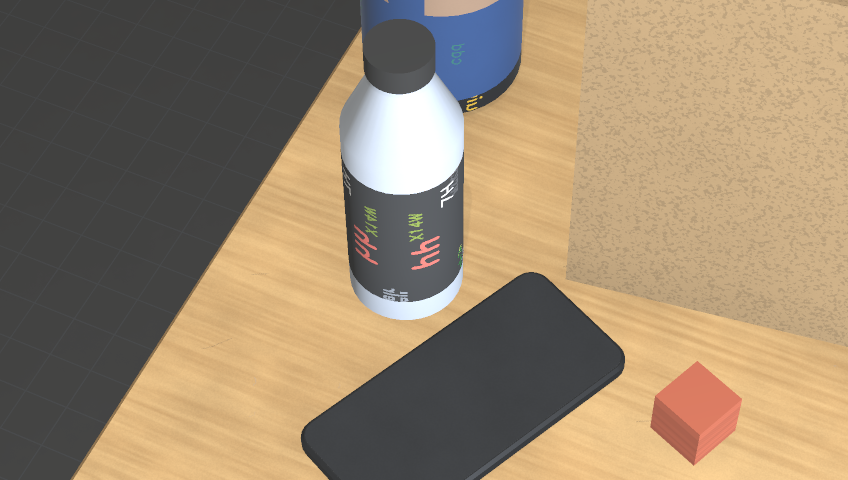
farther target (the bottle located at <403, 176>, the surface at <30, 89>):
The surface at <30, 89>
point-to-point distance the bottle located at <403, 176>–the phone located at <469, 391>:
114 mm
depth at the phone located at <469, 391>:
904 mm
